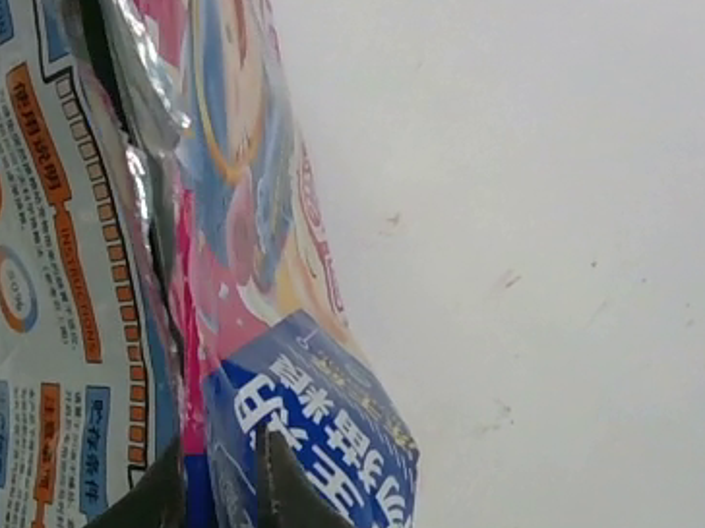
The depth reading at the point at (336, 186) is 44.0 centimetres.
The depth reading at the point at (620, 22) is 52.5 centimetres.
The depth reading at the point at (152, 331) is 15.8 centimetres.
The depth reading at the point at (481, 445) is 46.1 centimetres.
